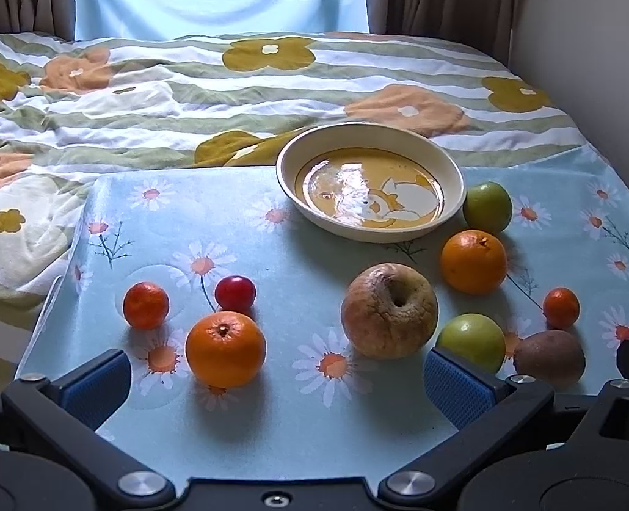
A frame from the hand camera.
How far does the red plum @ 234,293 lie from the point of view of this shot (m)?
0.365 metres

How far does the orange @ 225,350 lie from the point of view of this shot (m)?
0.303 metres

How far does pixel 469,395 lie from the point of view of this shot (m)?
0.107 metres

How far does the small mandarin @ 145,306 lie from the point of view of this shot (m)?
0.343 metres

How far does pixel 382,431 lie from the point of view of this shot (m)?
0.305 metres

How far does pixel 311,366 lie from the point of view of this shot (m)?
0.343 metres

